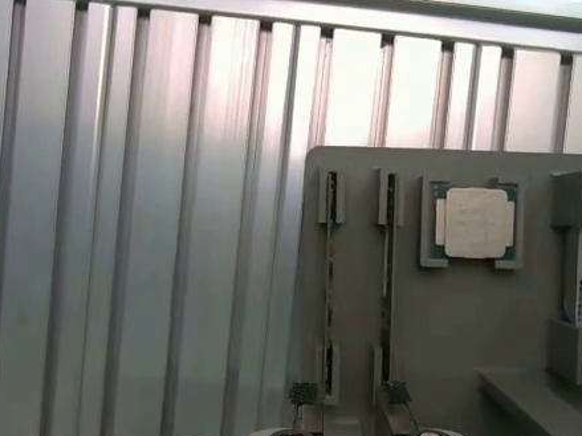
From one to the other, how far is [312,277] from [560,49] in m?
0.223

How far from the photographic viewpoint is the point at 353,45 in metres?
0.345

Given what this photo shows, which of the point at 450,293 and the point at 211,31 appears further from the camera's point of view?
the point at 211,31

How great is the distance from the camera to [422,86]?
0.342 m

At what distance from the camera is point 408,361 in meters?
0.327

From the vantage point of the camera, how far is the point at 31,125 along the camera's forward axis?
0.352 metres

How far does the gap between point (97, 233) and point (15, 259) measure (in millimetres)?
56

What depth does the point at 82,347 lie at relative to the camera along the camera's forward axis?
1.131ft

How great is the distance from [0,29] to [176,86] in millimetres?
121

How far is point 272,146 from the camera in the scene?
345mm

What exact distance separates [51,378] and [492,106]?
0.341 metres

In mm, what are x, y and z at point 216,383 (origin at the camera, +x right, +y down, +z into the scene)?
(-48, 109, 341)

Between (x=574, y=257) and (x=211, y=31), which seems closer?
(x=574, y=257)

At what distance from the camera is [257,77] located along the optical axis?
1.160 feet

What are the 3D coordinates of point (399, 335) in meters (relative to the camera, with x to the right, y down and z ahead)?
(0.070, 0.075, 0.328)

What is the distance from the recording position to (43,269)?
34.8cm
